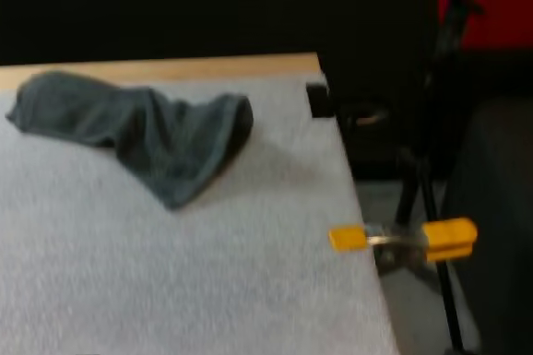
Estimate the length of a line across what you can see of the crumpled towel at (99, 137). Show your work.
Real size: about 24.7 cm
Endpoints: (16, 127), (234, 155)
Size in the image = sqrt((234 - 16)^2 + (155 - 127)^2) = 220 px
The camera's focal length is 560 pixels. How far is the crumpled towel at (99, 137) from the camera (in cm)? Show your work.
Depth = focal length * real size / size in the image = 560 * 24.7 / 220 = 62.9 cm
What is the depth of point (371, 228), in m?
0.54
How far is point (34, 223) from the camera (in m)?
0.55
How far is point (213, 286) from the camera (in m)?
0.49
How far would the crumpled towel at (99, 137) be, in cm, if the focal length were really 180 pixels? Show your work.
Depth = focal length * real size / size in the image = 180 * 24.7 / 220 = 20.2 cm
